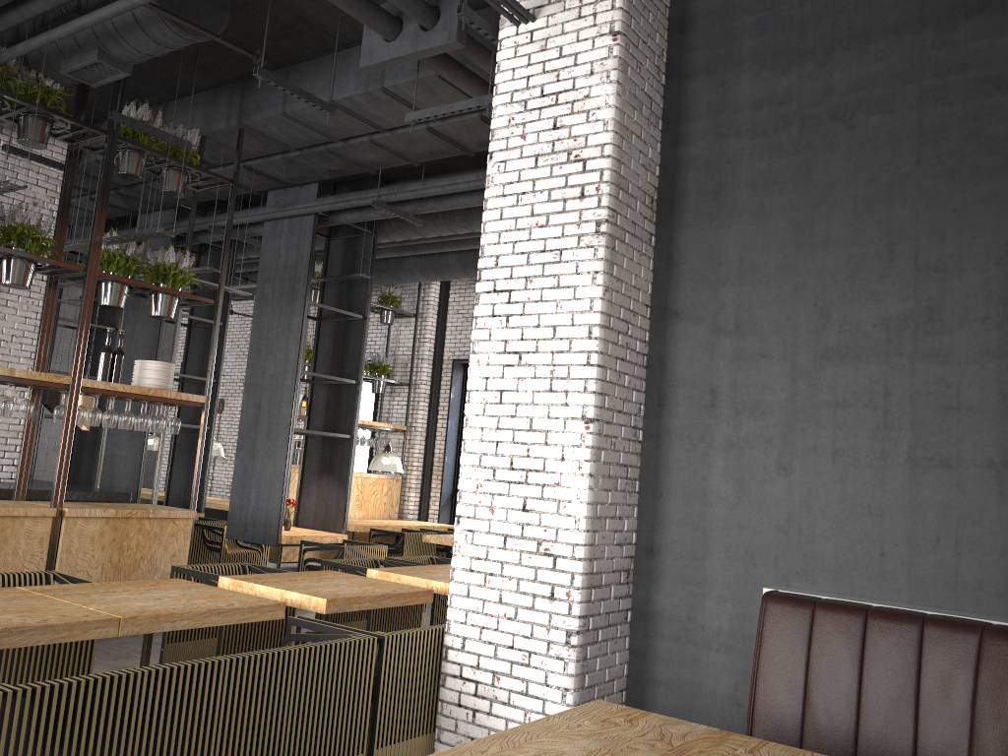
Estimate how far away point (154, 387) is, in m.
7.57
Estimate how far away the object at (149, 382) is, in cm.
759.5
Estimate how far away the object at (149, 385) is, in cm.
759.1
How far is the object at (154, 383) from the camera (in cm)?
759.3
